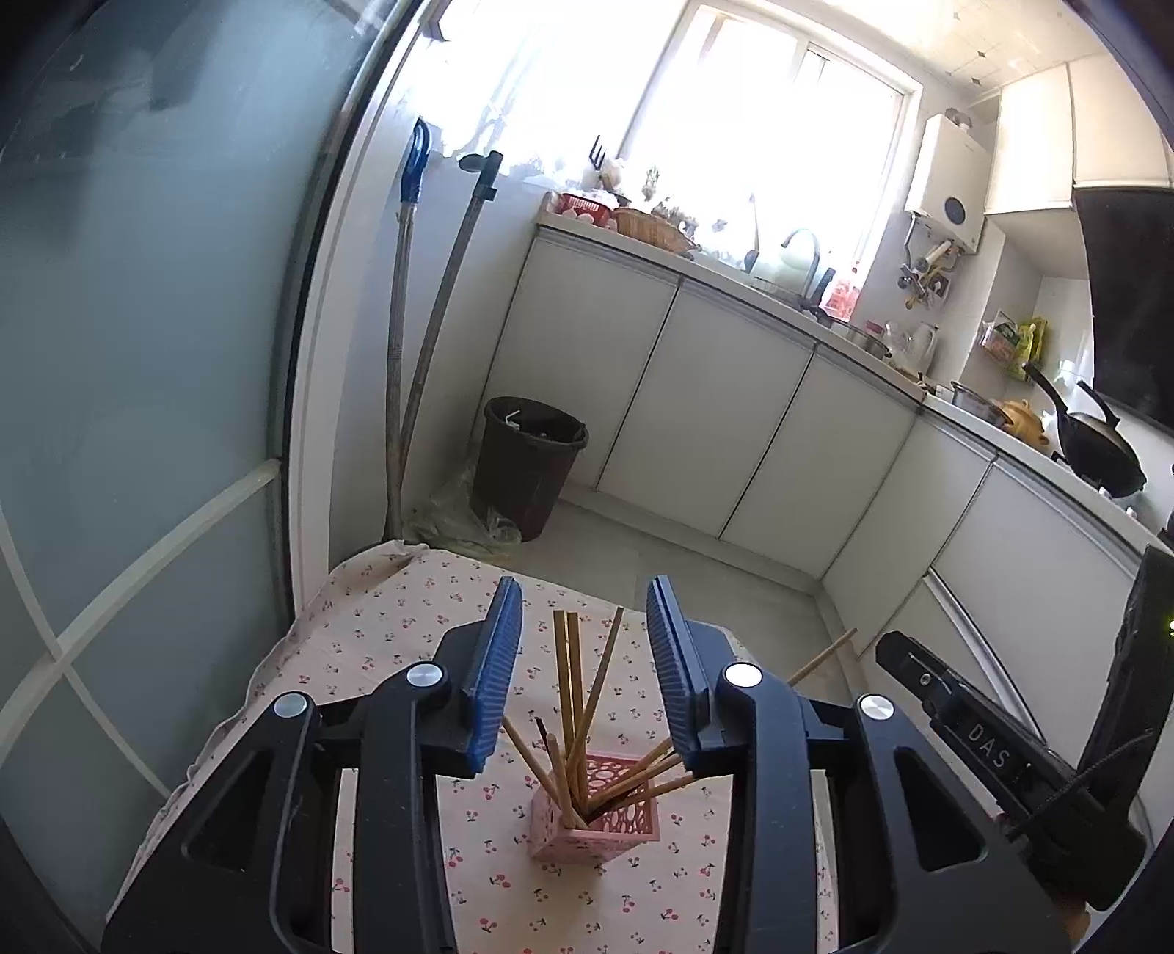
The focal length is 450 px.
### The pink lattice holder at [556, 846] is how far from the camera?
25.9cm

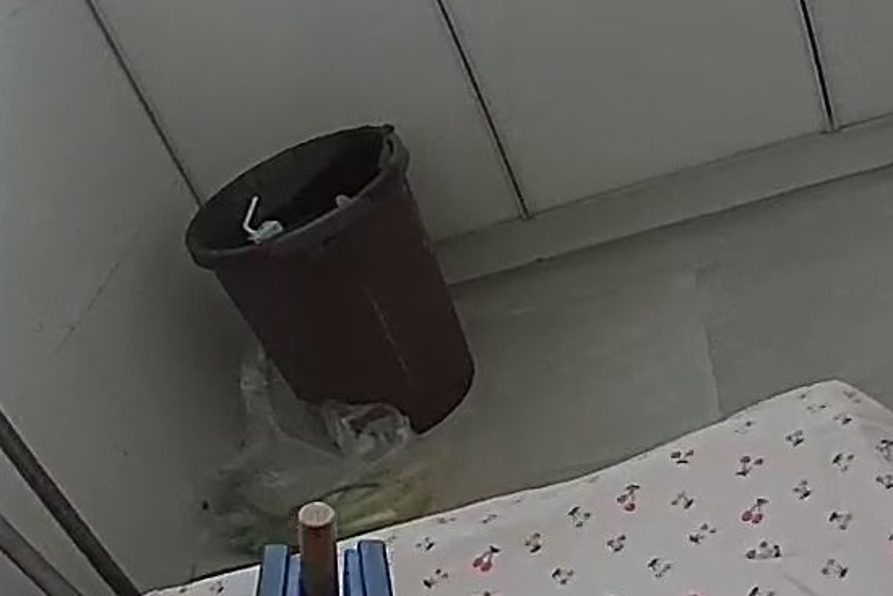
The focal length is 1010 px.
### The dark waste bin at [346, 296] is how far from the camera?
102.3cm

